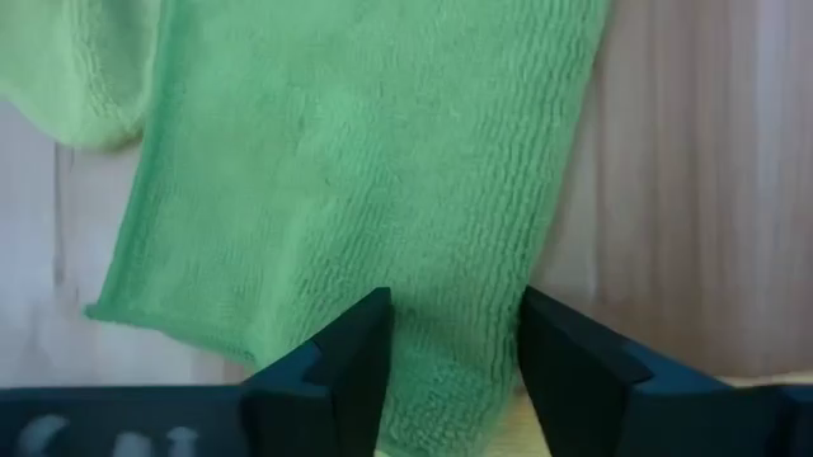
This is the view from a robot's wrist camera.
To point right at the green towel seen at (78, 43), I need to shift 14.5 centimeters to the left and 7.1 centimeters up.
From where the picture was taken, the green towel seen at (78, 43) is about 16.5 centimeters away.
